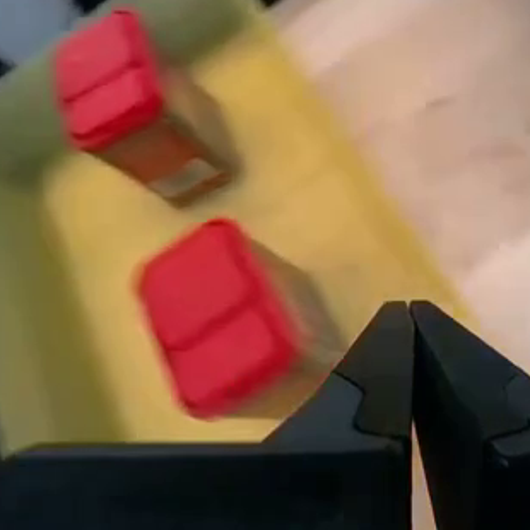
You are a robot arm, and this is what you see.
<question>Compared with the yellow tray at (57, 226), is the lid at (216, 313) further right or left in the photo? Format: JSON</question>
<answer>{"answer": "right"}</answer>
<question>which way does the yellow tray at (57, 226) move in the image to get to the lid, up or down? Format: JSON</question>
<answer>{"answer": "down"}</answer>
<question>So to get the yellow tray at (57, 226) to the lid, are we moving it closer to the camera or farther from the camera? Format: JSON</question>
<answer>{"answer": "closer"}</answer>
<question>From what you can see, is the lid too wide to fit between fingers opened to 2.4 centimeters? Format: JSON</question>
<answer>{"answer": true}</answer>
